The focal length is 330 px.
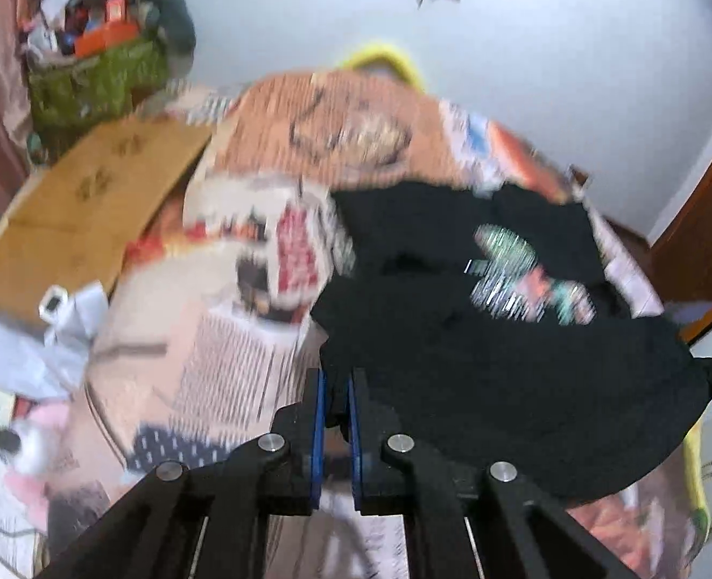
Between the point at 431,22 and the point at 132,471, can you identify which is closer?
the point at 132,471

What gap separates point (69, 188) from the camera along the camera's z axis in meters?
0.412

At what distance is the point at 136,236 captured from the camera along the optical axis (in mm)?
389

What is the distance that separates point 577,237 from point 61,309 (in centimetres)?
68.9

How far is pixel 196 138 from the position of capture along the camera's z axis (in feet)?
1.830

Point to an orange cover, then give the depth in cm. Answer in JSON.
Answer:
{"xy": [335, 126], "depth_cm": 56.6}

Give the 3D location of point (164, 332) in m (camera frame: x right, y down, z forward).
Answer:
(-0.160, 0.035, 0.244)

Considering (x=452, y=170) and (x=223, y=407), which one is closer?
(x=223, y=407)

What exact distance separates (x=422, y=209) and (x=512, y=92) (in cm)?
130.7

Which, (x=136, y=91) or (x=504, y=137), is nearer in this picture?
(x=504, y=137)

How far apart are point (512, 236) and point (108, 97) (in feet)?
4.579

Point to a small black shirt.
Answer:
(486, 336)

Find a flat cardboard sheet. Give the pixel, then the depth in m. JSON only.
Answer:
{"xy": [82, 218], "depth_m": 0.382}

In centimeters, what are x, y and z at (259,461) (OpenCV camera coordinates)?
(-2.3, 4.1, 6.9)

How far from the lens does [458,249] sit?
1.142 ft

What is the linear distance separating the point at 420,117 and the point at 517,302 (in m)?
0.486

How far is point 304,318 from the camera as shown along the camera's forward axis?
10.99 inches

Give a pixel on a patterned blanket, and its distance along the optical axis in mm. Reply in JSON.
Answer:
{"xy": [238, 358], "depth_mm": 249}

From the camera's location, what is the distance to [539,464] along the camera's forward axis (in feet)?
0.567

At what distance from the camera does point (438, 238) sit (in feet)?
1.172

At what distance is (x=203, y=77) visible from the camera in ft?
3.980
